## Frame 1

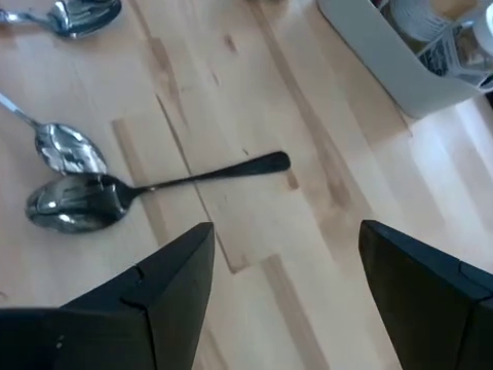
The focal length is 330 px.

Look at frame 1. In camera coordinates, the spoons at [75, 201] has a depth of 23.4 cm.
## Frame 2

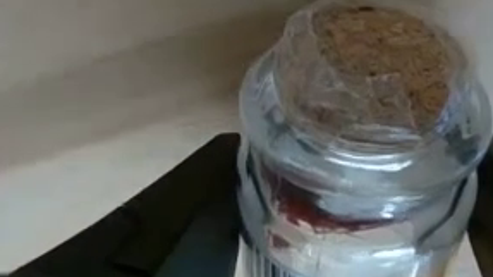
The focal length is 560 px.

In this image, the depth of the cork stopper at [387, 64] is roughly 8.0 cm.
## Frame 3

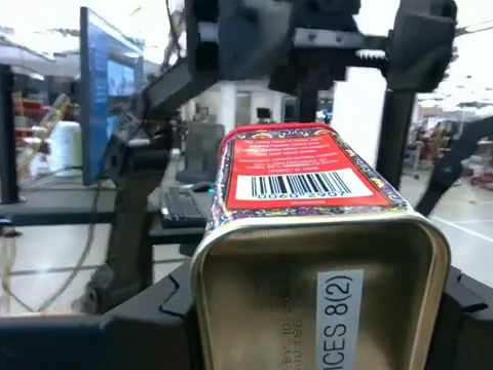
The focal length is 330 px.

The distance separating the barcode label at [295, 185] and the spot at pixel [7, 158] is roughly 117.6 cm.
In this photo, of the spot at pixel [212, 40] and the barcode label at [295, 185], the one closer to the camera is the barcode label at [295, 185].
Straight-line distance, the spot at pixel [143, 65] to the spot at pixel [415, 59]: 126.7 cm.
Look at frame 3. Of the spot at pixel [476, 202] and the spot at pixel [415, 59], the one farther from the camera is the spot at pixel [476, 202].
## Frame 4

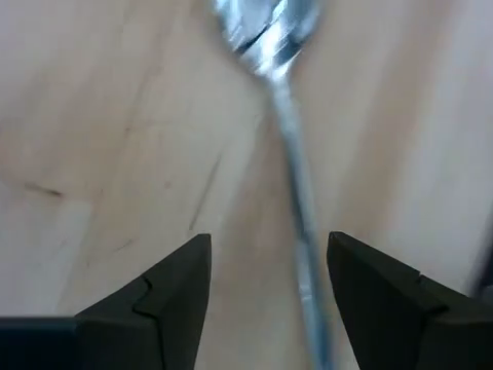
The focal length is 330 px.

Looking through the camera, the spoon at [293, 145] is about 13.2 cm away.
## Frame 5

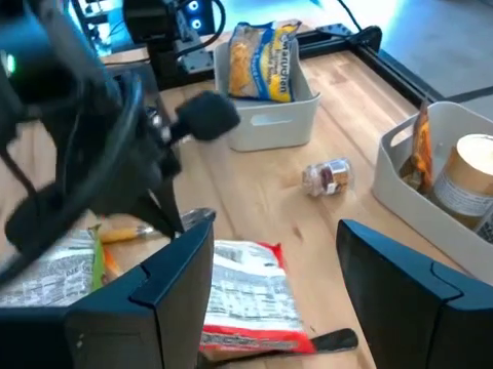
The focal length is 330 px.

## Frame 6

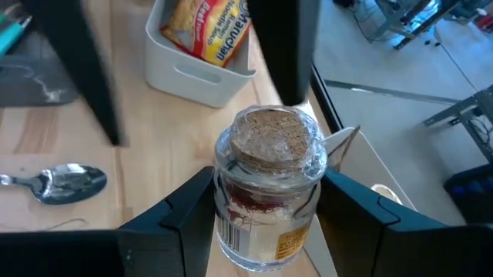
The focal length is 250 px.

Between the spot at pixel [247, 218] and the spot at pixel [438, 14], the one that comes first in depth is the spot at pixel [247, 218].
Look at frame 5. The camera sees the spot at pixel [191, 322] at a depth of 8.0 cm.
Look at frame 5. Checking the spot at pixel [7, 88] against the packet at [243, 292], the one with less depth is the spot at pixel [7, 88].
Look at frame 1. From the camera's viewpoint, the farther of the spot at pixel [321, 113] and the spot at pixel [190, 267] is the spot at pixel [321, 113].
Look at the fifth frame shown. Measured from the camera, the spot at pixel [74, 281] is 32.0 cm away.
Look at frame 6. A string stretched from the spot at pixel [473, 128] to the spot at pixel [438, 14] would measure 124.7 cm.
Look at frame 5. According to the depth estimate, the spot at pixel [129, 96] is 21.4 cm from the camera.
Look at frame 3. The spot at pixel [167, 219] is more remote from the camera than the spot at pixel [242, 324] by 106.8 cm.
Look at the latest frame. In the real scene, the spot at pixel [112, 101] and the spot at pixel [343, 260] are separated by 8.9 cm, point to point.
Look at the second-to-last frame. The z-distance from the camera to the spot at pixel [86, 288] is 31.8 cm.
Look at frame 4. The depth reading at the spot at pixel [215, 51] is 11.9 cm.
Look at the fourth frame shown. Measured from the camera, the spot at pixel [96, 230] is 11.1 cm away.
